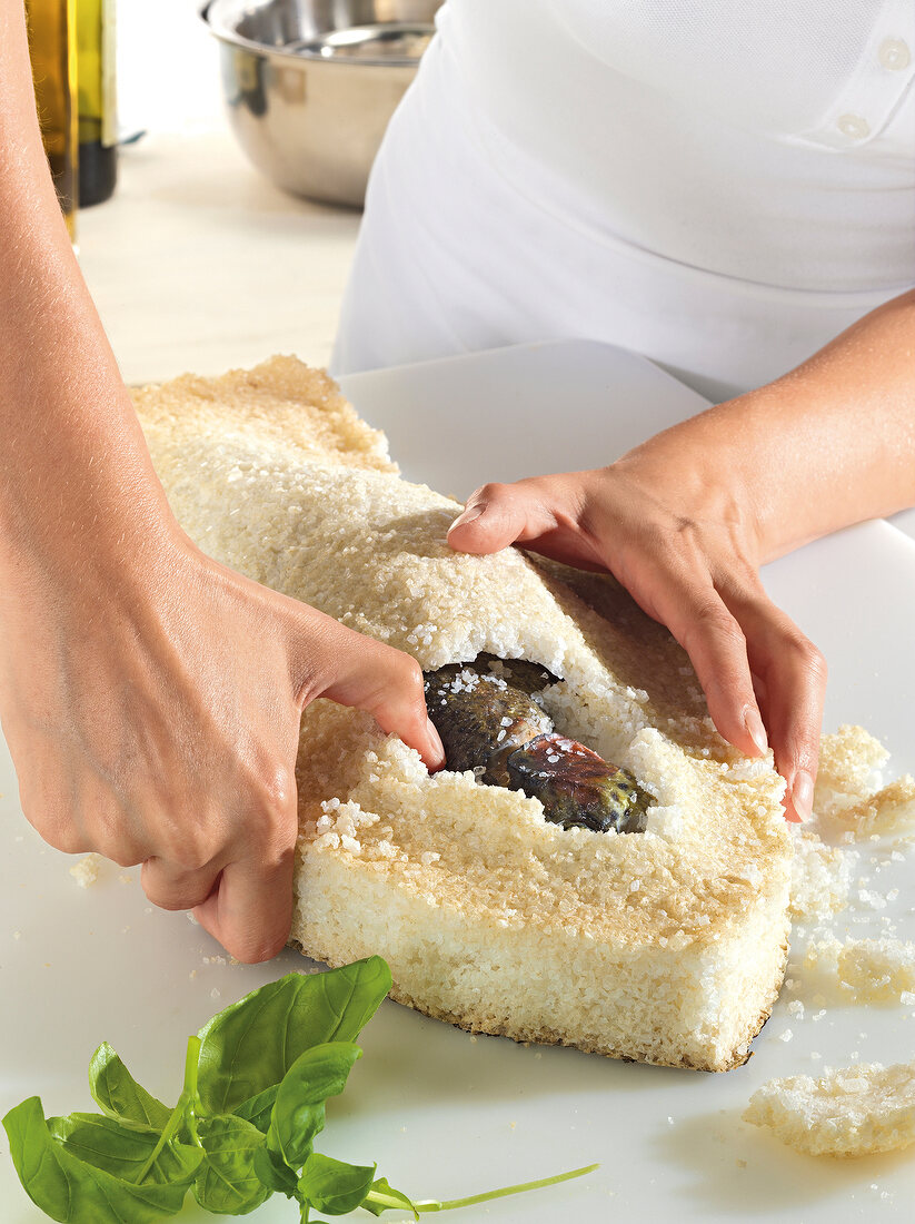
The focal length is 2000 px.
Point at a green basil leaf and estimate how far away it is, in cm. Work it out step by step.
Pixel: (284, 1029)
Edge pixels: (198, 1084), (387, 966)
Size in the image = sqrt((387 - 198)^2 + (1084 - 966)^2) = 223 px
Real size ≈ 6.4 cm
Distance from the camera = focal length * real size / size in the image = 2000 * 6.4 / 223 = 57.4 cm
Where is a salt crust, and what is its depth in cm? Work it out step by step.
Pixel: (465, 837)
Edge pixels: (191, 377), (729, 1063)
Size in the image = sqrt((729 - 191)^2 + (1063 - 377)^2) = 872 px
Real size ≈ 28.0 cm
Distance from the camera = focal length * real size / size in the image = 2000 * 28.0 / 872 = 64.2 cm
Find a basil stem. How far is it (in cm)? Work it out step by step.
Pixel: (473, 1198)
Edge pixels: (362, 1206), (597, 1166)
Size in the image = sqrt((597 - 362)^2 + (1206 - 1166)^2) = 238 px
Real size ≈ 6.6 cm
Distance from the camera = focal length * real size / size in the image = 2000 * 6.6 / 238 = 55.5 cm
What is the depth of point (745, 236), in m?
0.903
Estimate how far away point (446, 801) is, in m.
0.640
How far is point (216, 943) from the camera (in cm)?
64.2
